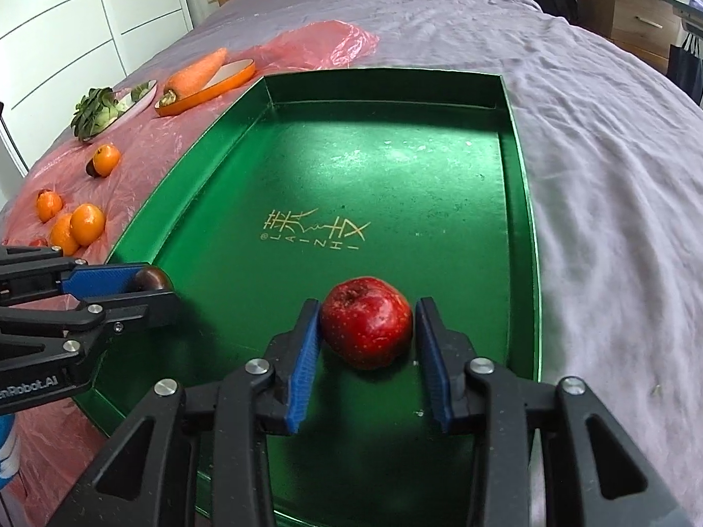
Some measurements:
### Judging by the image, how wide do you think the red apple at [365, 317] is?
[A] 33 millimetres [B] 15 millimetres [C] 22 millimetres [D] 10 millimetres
A

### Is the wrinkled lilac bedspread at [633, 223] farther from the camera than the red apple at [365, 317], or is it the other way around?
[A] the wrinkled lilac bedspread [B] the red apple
A

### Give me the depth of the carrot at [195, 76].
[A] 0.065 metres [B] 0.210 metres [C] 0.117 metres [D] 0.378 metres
D

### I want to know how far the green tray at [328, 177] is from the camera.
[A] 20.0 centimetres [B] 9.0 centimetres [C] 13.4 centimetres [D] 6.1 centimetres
A

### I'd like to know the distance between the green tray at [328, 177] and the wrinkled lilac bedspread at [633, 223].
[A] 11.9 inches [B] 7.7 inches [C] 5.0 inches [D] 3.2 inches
B

